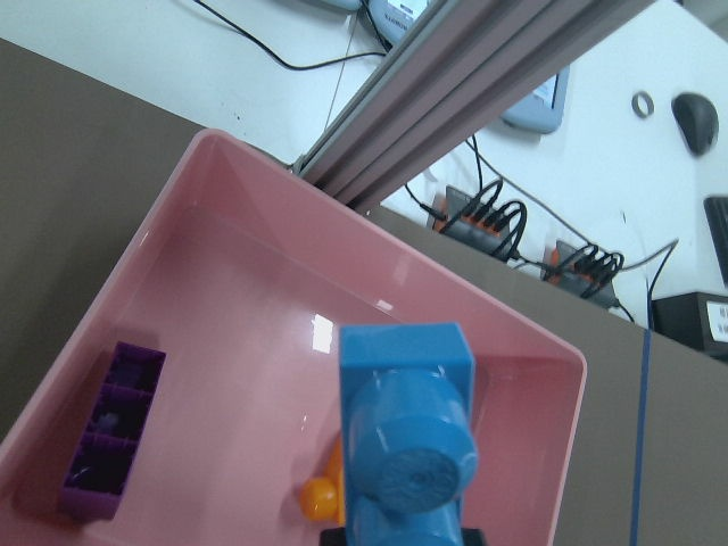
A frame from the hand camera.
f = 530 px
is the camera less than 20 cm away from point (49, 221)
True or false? false
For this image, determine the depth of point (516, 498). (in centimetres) approx. 39.1 cm
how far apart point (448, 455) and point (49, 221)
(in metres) approx. 0.336 m
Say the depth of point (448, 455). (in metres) approx. 0.121 m
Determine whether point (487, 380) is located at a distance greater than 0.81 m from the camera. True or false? false
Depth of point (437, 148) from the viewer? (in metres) approx. 0.326 m
